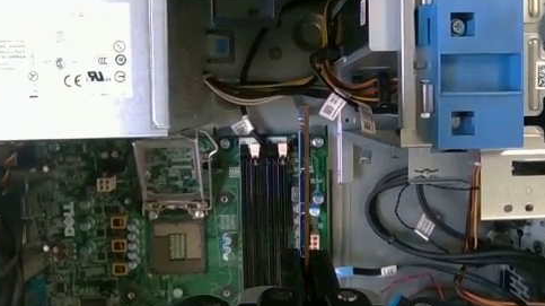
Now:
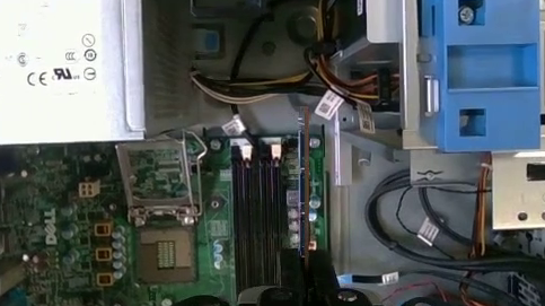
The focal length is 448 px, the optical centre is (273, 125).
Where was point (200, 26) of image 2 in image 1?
[212, 32]
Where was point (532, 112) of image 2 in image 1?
[516, 114]
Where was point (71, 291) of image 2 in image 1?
[88, 280]
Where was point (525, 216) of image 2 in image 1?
[510, 208]
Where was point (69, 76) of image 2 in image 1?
[101, 78]
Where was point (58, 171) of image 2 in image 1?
[76, 167]
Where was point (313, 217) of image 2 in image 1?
[316, 212]
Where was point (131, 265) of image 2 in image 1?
[145, 257]
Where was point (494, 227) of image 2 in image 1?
[482, 218]
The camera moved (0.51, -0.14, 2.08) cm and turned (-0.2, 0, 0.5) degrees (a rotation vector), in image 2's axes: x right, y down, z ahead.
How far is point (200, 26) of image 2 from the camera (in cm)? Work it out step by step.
Match in image 1: (212, 32)
Lens distortion: small
Without the rotation = (212, 32) rotated by (0.2, 0, -0.5) degrees = (211, 31)
Disparity in x = 211 - 200 = 11 px
Pixels from centre = 211 - 273 = -62 px
Depth = (focal length * move right - pixels from centre * move ahead) / disparity = (448 * 0.51 - (-62) * 2.08) / 11 = (228.48 - (-128.96)) / 11 = 357.44 / 11 = 32.5 cm
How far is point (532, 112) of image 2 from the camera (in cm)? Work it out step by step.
Match in image 1: (516, 114)
Lens distortion: small
Without the rotation = (516, 114) rotated by (0.2, 0, -0.5) degrees = (516, 110)
Disparity in x = 516 - 532 = -16 px
Pixels from centre = 516 - 273 = 243 px
Depth = (focal length * move right - pixels from centre * move ahead) / disparity = (448 * 0.51 - 243 * 2.08) / (-16) = (228.48 - 505.44) / (-16) = -276.96 / (-16) = 17.3 cm
